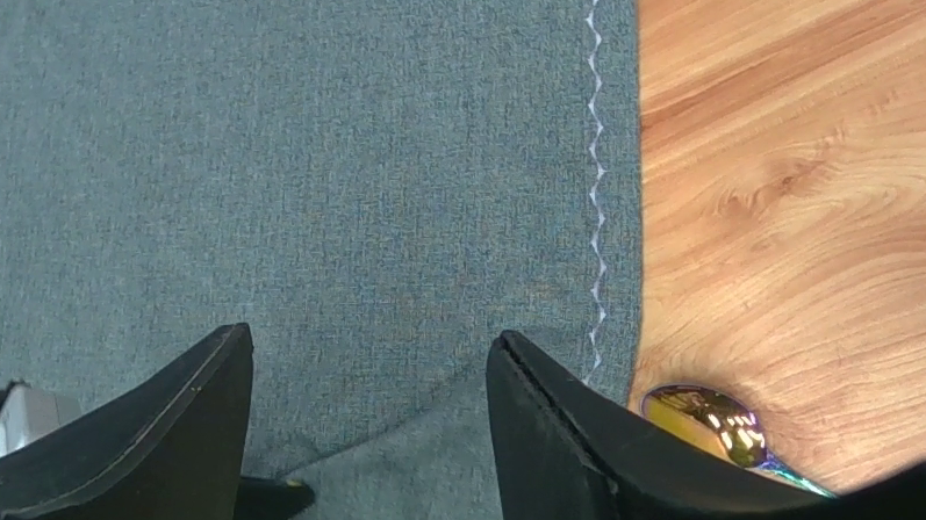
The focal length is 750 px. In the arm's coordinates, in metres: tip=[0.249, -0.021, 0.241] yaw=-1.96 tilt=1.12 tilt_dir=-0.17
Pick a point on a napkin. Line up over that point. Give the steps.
Napkin: at (301, 180)
Where the gripper would land: (569, 373)
Gap right in the picture ≈ -0.145 m
Gap up in the picture ≈ 0.113 m
Picture right, in the arm's axes = (cos(yaw), sin(yaw)) = (cos(-1.96), sin(-1.96)) = (-0.379, -0.925)
Picture up, in the arm's axes = (-sin(yaw), cos(yaw)) = (0.925, -0.379)
Move = gap right × picture right + gap up × picture up = -0.145 × (-0.379, -0.925) + 0.113 × (0.925, -0.379) = (0.159, 0.091) m
Goal = tip + move = (0.249, -0.021) + (0.159, 0.091) = (0.408, 0.070) m
Distance to move = √(0.159² + 0.091²) = 0.183 m
Lined up before the move (within 0.02 m)? 0.183 ≥ 0.02, so no
